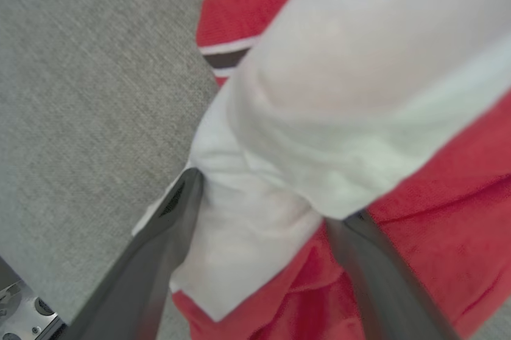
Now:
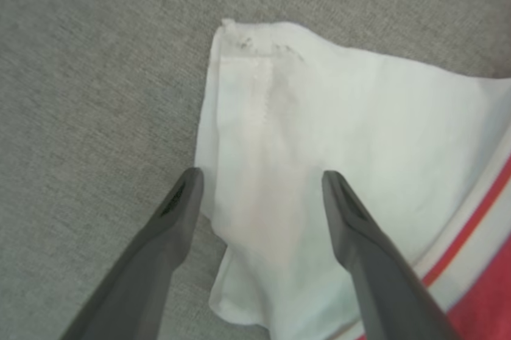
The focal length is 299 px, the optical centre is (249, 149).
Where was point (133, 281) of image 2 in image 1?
on the gripper
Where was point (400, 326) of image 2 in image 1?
on the gripper
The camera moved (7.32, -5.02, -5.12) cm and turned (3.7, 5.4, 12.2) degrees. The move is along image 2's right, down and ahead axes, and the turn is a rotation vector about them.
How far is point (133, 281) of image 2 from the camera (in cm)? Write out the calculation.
Match in image 1: it moves with the camera, so can't triangulate
Estimated depth ≈ 6.6 cm
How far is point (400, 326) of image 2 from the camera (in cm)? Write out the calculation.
Match in image 1: it moves with the camera, so can't triangulate
Estimated depth ≈ 5.8 cm
